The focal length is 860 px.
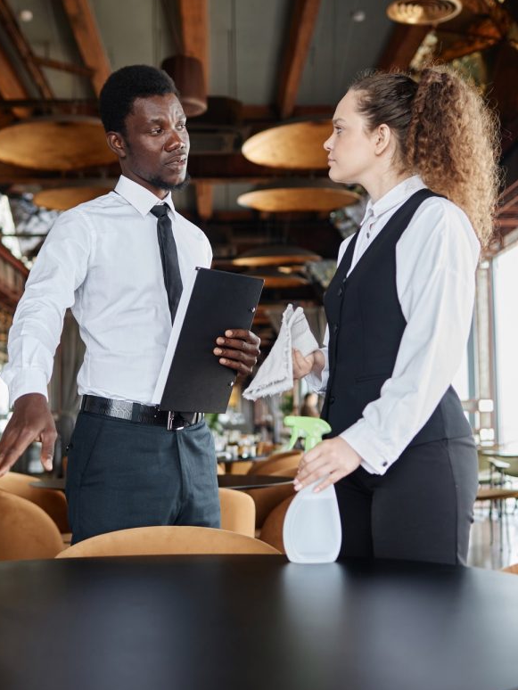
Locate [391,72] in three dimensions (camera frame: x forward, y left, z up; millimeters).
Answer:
(1782, -276, 566)

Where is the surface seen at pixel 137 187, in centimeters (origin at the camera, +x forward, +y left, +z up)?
(211, 30, 39)

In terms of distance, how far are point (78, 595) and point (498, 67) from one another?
21.9ft

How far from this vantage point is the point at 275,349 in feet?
5.55

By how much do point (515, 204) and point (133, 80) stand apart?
22.5ft

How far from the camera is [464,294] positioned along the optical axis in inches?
58.5

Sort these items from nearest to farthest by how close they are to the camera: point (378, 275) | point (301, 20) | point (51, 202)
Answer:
point (378, 275)
point (301, 20)
point (51, 202)

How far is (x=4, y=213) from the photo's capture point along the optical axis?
45.7ft

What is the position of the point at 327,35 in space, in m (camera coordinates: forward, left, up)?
(7.35, -0.59, 2.66)

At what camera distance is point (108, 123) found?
2.19 meters

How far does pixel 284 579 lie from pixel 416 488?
312 millimetres

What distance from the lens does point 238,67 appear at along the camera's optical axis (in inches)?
310

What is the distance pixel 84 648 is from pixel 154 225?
131 centimetres

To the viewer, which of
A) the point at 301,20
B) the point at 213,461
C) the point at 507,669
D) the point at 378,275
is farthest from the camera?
the point at 301,20

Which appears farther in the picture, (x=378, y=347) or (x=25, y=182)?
(x=25, y=182)

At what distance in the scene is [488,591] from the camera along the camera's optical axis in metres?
1.21

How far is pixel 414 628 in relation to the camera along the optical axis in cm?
102

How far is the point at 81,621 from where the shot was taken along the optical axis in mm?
1067

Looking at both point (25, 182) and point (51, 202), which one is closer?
point (51, 202)

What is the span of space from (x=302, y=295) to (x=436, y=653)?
16916 mm

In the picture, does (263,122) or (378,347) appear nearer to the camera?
(378,347)

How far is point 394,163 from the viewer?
1682 mm

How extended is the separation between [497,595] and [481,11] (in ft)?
20.8
